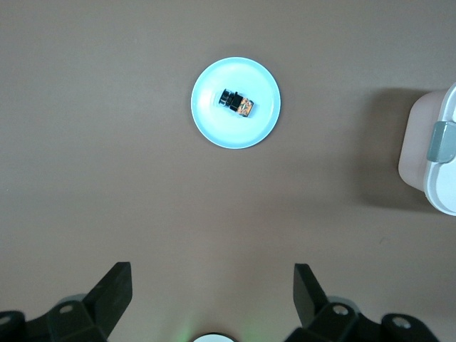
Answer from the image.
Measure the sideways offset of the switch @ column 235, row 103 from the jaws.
20 millimeters to the right to line up with the switch @ column 235, row 103.
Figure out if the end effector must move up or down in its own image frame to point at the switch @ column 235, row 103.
The answer is up.
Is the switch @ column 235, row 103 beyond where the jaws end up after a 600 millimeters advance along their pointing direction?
No
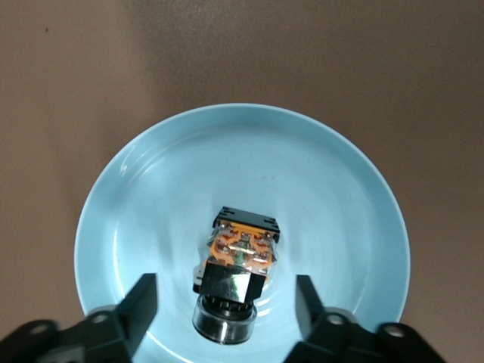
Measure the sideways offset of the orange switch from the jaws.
9 millimeters to the right to line up with the orange switch.
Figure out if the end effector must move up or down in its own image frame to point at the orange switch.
The answer is up.
